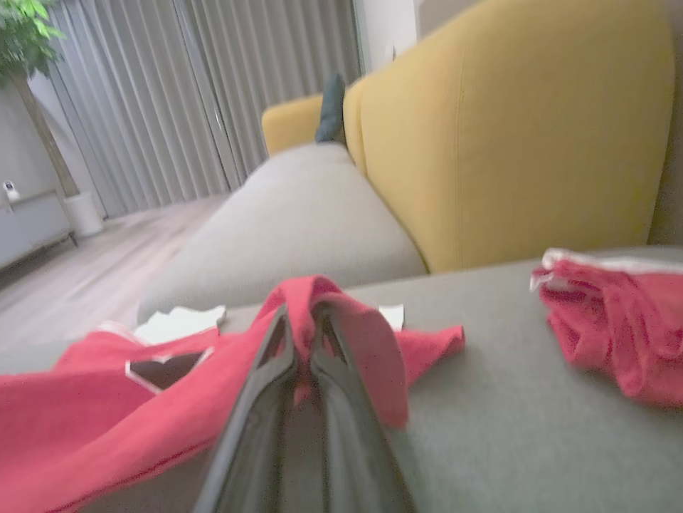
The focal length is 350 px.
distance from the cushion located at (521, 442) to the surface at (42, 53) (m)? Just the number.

3.79

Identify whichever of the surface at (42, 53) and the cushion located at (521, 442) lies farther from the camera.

surface at (42, 53)

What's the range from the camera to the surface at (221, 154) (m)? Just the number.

3.70

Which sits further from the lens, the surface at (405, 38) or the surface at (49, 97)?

surface at (49, 97)

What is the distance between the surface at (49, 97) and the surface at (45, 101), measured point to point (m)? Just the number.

0.10

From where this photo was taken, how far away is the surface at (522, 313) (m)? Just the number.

0.34

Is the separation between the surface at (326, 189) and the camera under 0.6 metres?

no

